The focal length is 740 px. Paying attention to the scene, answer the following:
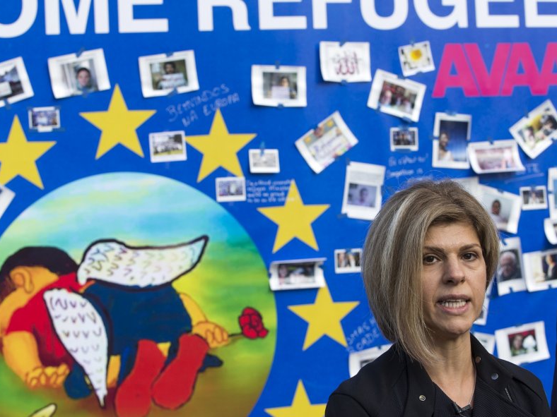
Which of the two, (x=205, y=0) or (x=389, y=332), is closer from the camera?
(x=389, y=332)

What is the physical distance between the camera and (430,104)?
2509 millimetres

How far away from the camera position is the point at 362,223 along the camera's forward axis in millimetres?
2453

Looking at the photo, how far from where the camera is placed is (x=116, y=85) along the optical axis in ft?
7.72

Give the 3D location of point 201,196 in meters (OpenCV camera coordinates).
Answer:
(-0.25, -0.04, 2.37)

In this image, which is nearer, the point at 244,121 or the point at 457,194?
the point at 457,194

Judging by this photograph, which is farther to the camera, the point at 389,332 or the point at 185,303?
the point at 185,303

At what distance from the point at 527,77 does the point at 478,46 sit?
20 centimetres

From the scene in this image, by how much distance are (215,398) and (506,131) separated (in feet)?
4.31

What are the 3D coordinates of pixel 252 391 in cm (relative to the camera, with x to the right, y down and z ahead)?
(-8, 58, 237)

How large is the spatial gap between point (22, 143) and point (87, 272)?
453 millimetres

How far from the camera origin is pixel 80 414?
2275 mm

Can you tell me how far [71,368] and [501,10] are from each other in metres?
1.84

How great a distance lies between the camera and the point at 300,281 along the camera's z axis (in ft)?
7.88

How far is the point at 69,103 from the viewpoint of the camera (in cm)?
233

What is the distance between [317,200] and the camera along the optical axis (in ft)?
7.98

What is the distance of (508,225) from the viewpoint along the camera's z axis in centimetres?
255

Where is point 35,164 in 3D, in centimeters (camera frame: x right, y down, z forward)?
(-76, -14, 231)

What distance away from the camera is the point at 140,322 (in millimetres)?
2315

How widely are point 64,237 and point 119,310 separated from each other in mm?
287

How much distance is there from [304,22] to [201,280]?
2.97 feet
